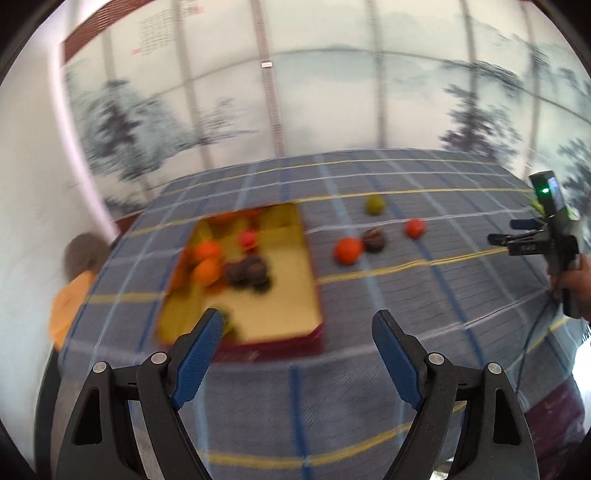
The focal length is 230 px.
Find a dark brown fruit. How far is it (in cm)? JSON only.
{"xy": [374, 240], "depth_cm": 30.9}
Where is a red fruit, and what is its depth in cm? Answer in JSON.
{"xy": [347, 250], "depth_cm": 29.3}
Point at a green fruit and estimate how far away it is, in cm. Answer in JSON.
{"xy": [376, 204], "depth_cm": 37.6}
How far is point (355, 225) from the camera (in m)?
0.38
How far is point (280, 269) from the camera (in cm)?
31.8
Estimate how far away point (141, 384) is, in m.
0.05
